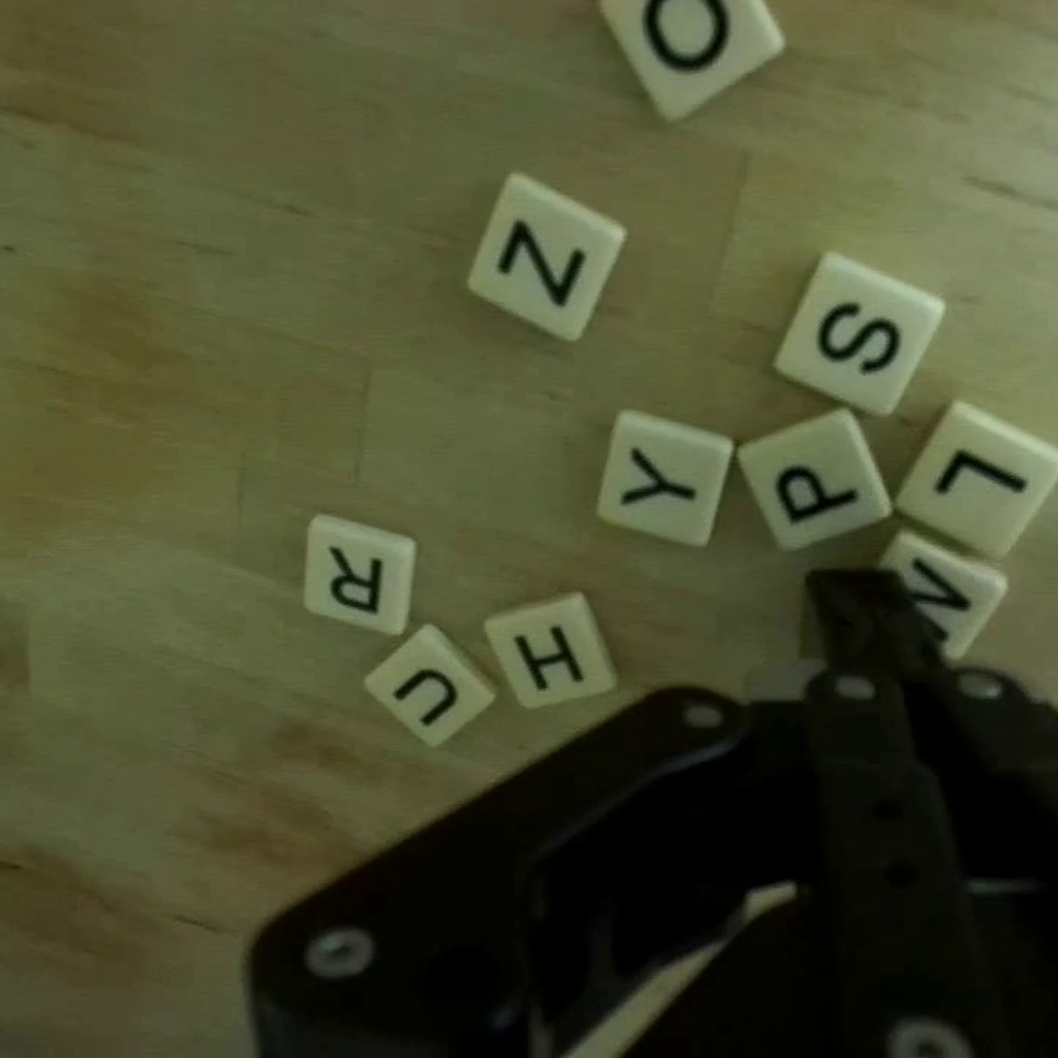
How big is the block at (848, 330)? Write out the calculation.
Real size ≈ 1.9 cm
Opposite edges: (798, 308), (920, 363)
Size in the image = √((920 − 798)² + (363 − 308)²) = 134 px
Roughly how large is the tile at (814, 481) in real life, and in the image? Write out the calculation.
Real size ≈ 1.9 cm
Opposite edges: (758, 504), (871, 459)
Size in the image = √((871 − 758)² + (504 − 459)²) = 122 px
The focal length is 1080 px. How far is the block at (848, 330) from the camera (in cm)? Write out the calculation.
Depth = focal length × real size / size in the image = 1080 × 1.9 / 134 = 15.3 cm
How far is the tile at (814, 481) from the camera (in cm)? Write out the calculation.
Depth = focal length × real size / size in the image = 1080 × 1.9 / 122 = 16.8 cm
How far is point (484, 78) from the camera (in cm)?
15.4
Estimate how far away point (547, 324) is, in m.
0.16
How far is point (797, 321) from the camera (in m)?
0.15
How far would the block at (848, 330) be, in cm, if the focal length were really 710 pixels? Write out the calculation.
Depth = focal length × real size / size in the image = 710 × 1.9 / 134 = 10.1 cm
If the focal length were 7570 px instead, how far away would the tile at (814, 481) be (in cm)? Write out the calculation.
Depth = focal length × real size / size in the image = 7570 × 1.9 / 122 = 117.9 cm
